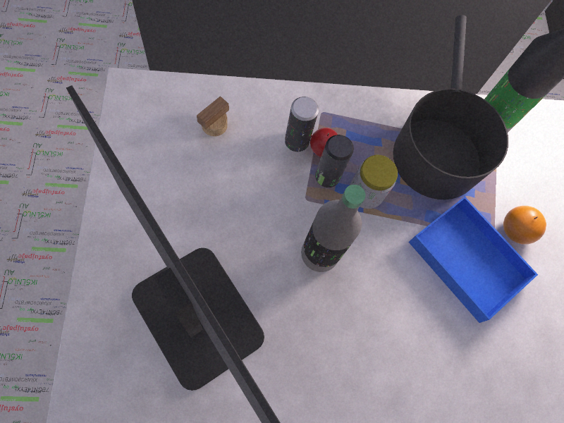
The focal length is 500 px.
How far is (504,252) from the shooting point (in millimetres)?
1005

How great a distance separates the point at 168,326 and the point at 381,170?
48.4 cm

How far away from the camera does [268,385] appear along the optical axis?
0.888 meters

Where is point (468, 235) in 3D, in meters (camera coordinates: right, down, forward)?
(0.381, 0.050, 1.023)

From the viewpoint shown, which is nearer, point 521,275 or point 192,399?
point 192,399

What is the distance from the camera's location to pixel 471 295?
97.8cm

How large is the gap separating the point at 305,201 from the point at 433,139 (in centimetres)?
32.3

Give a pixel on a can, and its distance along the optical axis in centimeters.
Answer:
(334, 161), 92.1 centimeters

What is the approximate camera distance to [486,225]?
1.004 m

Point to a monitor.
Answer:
(214, 286)

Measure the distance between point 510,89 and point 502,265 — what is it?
13.72 inches

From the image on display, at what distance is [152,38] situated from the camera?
4.758 ft

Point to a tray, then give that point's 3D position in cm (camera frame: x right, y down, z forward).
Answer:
[473, 259], at (38.5, 9.7, 100.5)

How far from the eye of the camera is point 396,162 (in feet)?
3.471

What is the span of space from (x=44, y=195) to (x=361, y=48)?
1.089 m

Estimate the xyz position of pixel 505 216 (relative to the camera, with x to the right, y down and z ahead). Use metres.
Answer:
(0.453, 0.011, 1.012)

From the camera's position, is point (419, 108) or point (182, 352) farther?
point (419, 108)

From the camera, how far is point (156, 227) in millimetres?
559

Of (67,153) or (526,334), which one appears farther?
(67,153)

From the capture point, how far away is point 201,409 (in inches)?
34.04
